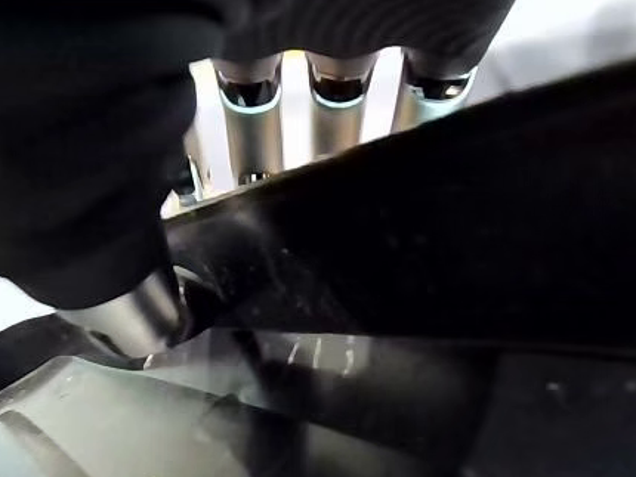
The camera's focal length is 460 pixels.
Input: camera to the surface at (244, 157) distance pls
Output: 13.3 centimeters
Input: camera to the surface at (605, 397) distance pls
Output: 7.0 centimeters
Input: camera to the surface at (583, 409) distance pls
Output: 7.1 centimeters
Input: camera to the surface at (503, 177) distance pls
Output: 6.8 centimeters
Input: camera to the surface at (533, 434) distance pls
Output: 7.1 centimeters
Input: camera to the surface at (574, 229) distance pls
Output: 6.7 centimeters
